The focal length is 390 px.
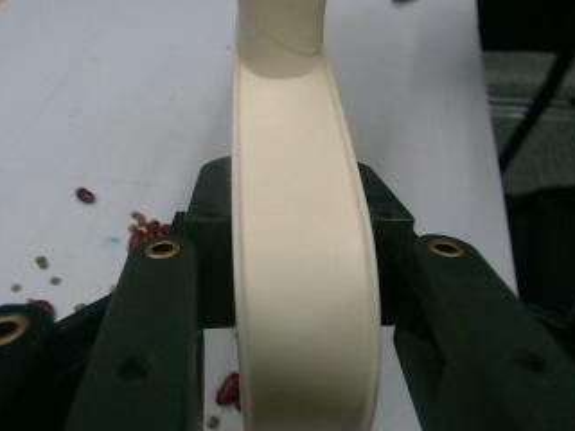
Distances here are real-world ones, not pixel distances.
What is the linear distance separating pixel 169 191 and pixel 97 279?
7.1cm

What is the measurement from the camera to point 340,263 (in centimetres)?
6.7

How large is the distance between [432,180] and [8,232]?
0.274 metres

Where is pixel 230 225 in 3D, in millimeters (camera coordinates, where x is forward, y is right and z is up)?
(80, -12, -2)

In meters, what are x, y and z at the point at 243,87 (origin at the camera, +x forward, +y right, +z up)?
(0.088, -0.010, 0.029)

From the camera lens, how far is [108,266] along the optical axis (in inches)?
8.81

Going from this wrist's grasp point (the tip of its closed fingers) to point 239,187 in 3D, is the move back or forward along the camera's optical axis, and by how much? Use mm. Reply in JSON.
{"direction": "back", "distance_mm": 34}

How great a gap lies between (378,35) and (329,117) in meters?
0.298

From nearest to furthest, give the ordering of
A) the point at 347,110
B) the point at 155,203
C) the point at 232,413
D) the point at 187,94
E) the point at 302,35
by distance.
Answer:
the point at 302,35 < the point at 232,413 < the point at 155,203 < the point at 347,110 < the point at 187,94

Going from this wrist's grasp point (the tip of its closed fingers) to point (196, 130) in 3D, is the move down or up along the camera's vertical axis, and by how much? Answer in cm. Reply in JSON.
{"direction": "up", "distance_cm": 5.9}

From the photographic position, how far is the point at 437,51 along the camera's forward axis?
322 mm

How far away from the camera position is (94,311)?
7.1 centimetres

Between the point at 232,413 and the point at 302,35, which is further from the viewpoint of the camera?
the point at 232,413

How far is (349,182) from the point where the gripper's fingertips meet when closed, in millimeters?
36

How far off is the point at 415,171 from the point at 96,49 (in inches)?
12.25

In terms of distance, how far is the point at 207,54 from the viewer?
340mm

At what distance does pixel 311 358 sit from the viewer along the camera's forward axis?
0.064m

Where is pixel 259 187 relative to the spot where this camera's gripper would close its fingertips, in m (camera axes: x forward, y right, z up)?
(-0.034, -0.003, 0.001)

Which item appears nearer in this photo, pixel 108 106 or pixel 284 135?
pixel 284 135

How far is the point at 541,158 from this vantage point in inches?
46.29

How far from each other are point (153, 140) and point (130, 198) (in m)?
0.053

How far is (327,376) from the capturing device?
65 millimetres

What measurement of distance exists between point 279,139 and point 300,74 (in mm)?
20

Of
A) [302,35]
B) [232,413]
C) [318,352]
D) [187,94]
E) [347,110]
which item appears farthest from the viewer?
[187,94]

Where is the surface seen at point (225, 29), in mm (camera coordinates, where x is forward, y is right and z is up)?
(360, -58, 174)

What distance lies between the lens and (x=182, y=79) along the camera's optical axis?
32.1 centimetres

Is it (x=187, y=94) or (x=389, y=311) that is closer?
(x=389, y=311)
